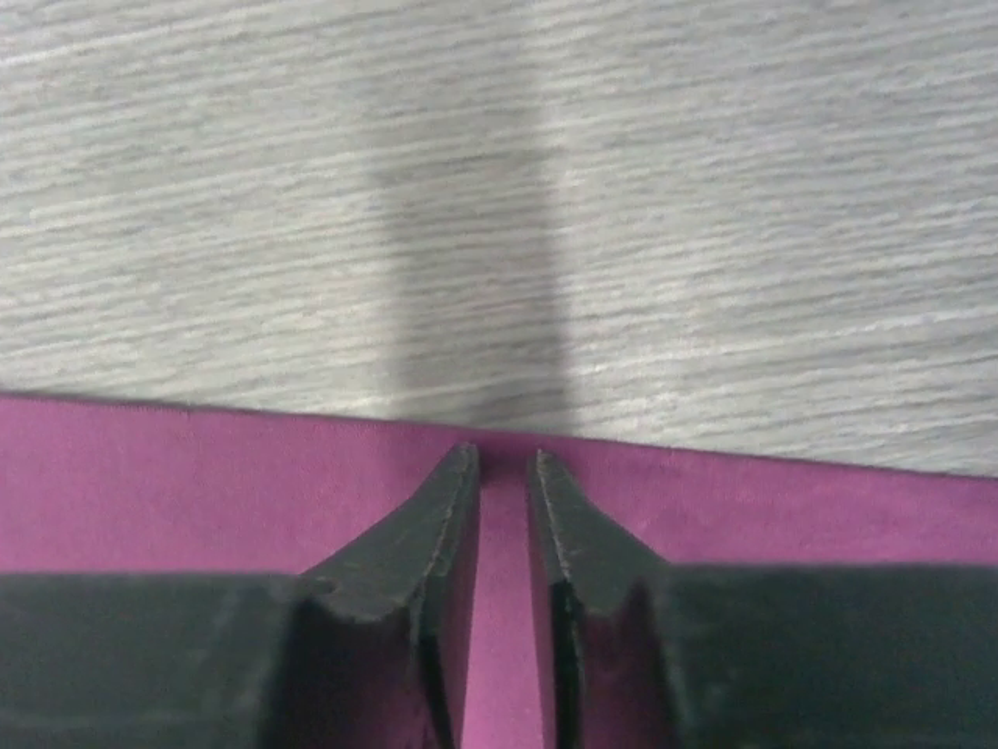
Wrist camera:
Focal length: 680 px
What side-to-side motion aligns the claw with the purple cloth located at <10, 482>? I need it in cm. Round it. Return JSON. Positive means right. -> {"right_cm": -11}
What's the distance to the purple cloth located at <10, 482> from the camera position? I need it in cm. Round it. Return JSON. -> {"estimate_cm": 15}
